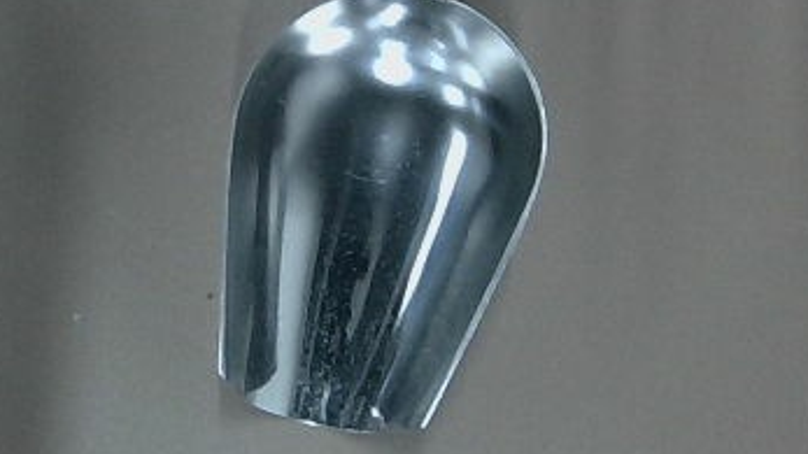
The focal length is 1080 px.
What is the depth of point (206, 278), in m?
0.367
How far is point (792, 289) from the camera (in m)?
0.373
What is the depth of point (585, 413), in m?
0.369
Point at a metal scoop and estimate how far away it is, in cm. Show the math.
Location: (387, 161)
Edge pixels: (276, 43), (528, 70)
Apparent size = √((528 − 276)² + (70 − 43)²) = 253 px
Real size ≈ 7.8 cm
Depth = focal length × real size ÷ apparent size = 1080 × 7.8 ÷ 253 = 33.3 cm
